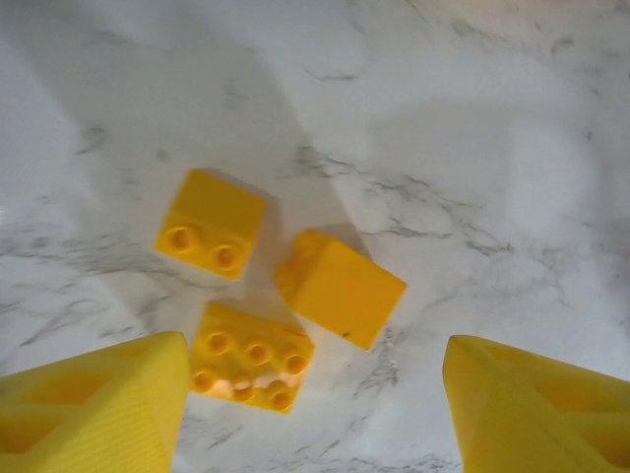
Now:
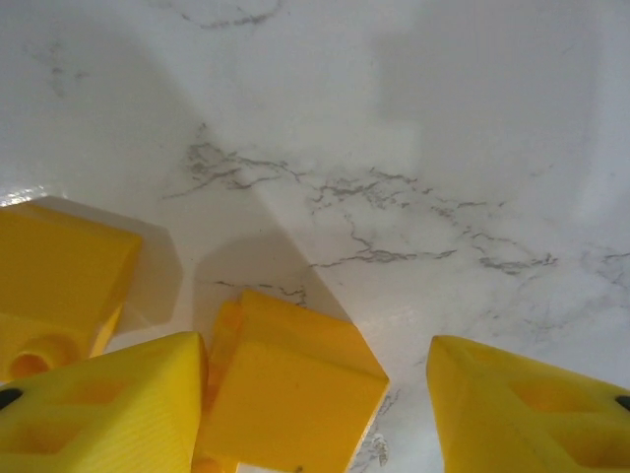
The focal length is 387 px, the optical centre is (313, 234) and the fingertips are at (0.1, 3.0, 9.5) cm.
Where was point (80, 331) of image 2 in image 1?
[246, 241]
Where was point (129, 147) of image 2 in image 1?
[264, 143]
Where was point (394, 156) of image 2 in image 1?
[418, 168]
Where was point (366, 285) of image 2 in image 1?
[395, 250]
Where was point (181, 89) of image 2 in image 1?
[299, 113]
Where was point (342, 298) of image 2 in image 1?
[379, 257]
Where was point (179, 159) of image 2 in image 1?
[291, 154]
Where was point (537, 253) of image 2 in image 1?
[502, 242]
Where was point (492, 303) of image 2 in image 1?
[473, 273]
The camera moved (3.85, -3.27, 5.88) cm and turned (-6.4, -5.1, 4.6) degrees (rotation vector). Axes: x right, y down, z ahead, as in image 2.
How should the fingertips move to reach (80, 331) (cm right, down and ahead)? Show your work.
Same point in image 1: (246, 241)
Lens distortion: small
Without the rotation = (246, 241) rotated by (6.4, 5.1, -4.6) degrees = (280, 202)
Parallax in x = 280 - 80 = 200 px
Pixels from centre = 280 - 313 = -33 px
Depth = (focal length · move right - pixels from centre · move ahead) / parallax = (387 · 3.85 - (-33) · 5.88) / 200 = (1489.95 - (-194.04)) / 200 = 1683.99 / 200 = 8.4 cm
Right of the camera = (x - centre x) · depth / focal length = (80 - 313) · 8.4 / 387 = -5.1 cm
Down from the camera = (y - centre y) · depth / focal length = (331 - 234) · 8.4 / 387 = 2.1 cm
Offset = (right, down, depth) - fingertips = (-5.1, 2.1, 8.4) - (0.1, 3.0, 9.5) = (-5.2, -0.9, -1.1) cm
Between the fingers? no
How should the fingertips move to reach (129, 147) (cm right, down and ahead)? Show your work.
Same point in image 1: (264, 143)
Lens distortion: small
Without the rotation = (264, 143) rotated by (6.4, 5.1, -4.6) degrees = (289, 100)
Parallax in x = 289 - 129 = 160 px
Pixels from centre = 289 - 313 = -24 px
Depth = (focal length · move right - pixels from centre · move ahead) / parallax = (387 · 3.85 - (-24) · 5.88) / 160 = (1489.95 - (-141.12)) / 160 = 1631.07 / 160 = 10.2 cm
Right of the camera = (x - centre x) · depth / focal length = (129 - 313) · 10.2 / 387 = -4.8 cm
Down from the camera = (y - centre y) · depth / focal length = (147 - 234) · 10.2 / 387 = -2.3 cm
Offset = (right, down, depth) - fingertips = (-4.8, -2.3, 10.2) - (0.1, 3.0, 9.5) = (-4.9, -5.3, 0.7) cm
Between the fingers? no
